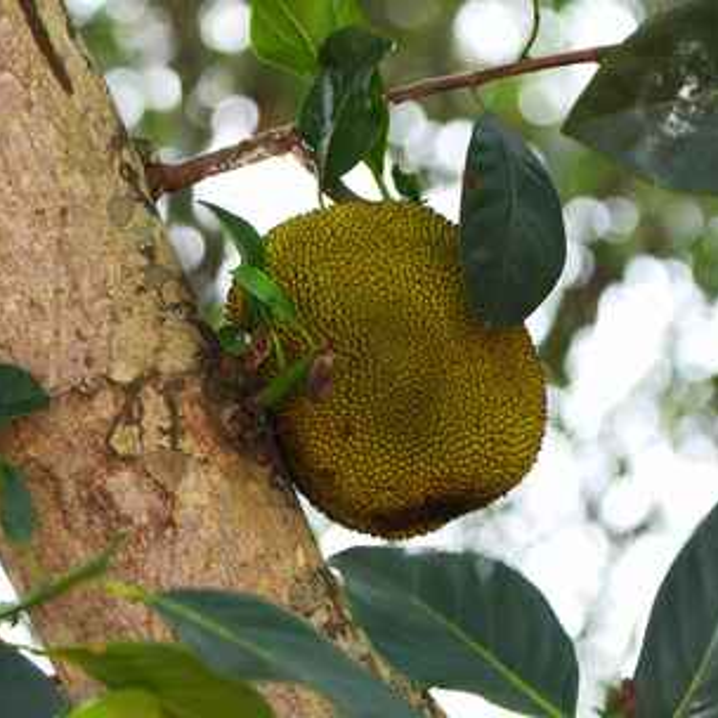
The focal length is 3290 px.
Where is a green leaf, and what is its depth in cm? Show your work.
Pixel: (508, 225)
Edge pixels: (497, 119), (516, 324)
Span in pixels = √((516 - 497)² + (324 - 119)²) = 206 px
True span ≈ 13.9 cm
Distance from the camera = focal length × true span / span in pixels = 3290 × 13.9 / 206 = 222.0 cm
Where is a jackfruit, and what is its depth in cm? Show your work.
Pixel: (397, 371)
Edge pixels: (338, 204), (452, 518)
Span in pixels = √((452 - 338)² + (518 - 204)²) = 334 px
True span ≈ 23.3 cm
Distance from the camera = focal length × true span / span in pixels = 3290 × 23.3 / 334 = 229.5 cm
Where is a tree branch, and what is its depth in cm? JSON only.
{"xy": [407, 93], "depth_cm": 233.2}
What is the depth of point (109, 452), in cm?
209.2
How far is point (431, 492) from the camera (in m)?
2.329
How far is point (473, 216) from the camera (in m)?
2.217
